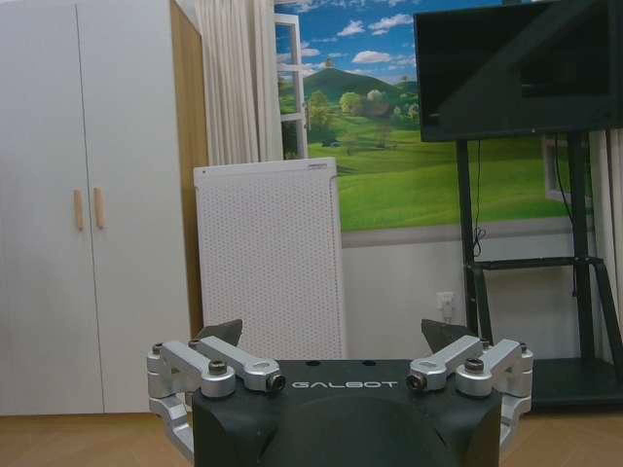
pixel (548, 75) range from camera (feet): 5.3
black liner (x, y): not visible
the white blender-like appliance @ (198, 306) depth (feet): can't see any white blender-like appliance
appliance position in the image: (270, 258)
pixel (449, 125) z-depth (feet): 5.4
